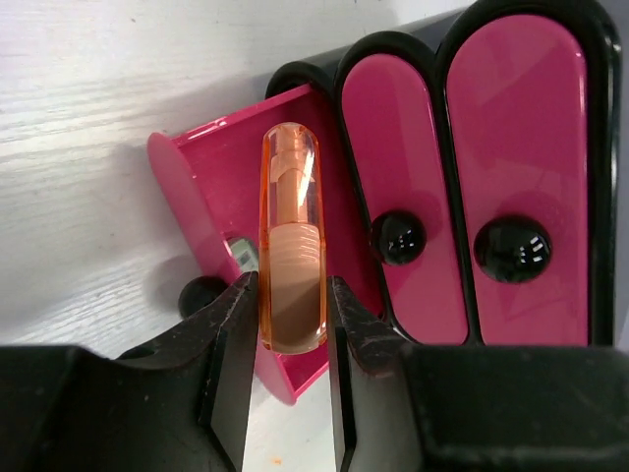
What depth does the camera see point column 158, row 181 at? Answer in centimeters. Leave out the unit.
20.7
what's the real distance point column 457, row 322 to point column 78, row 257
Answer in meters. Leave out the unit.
0.206
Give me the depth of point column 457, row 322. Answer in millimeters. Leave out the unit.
224
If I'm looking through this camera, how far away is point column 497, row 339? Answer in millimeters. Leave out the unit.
210
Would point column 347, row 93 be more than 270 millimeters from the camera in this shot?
No
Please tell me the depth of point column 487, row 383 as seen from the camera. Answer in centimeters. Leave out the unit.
3.2
